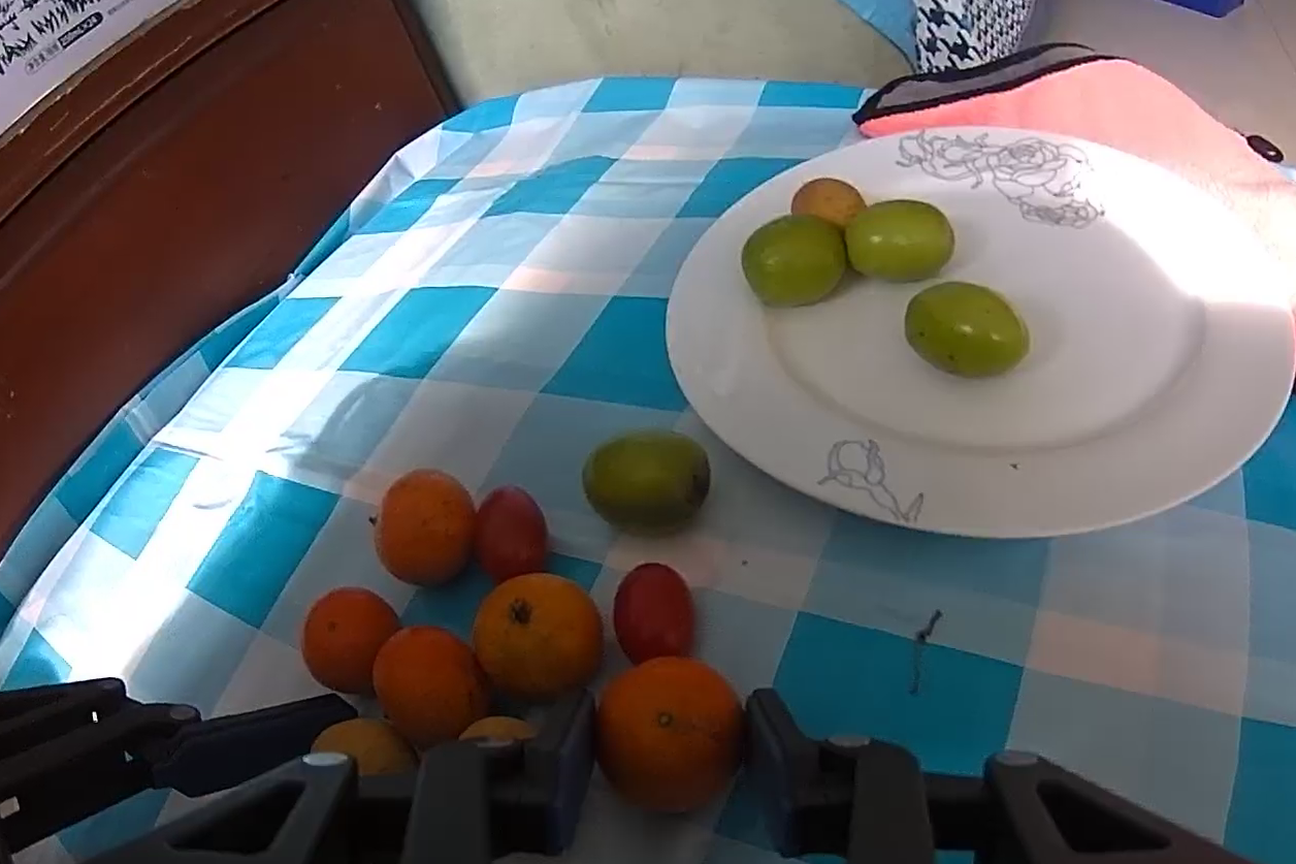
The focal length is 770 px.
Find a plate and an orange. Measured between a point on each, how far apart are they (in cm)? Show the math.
Plate: pixel (1090, 412), depth ~ 18.5 cm
Orange: pixel (672, 729), depth ~ 12.8 cm
Offset across the image ~ 13.2 cm
Depth offset = 18.5 - 12.8 = 5.7 cm
Distance = sqrt(offset across the image**2 + depth offset**2) = sqrt(13.2**2 + 5.7**2) = 14.4 cm
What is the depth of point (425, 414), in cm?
27.3
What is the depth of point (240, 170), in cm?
35.5
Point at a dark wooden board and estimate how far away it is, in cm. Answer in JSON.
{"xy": [109, 247], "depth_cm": 29.8}
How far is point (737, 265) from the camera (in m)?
0.257
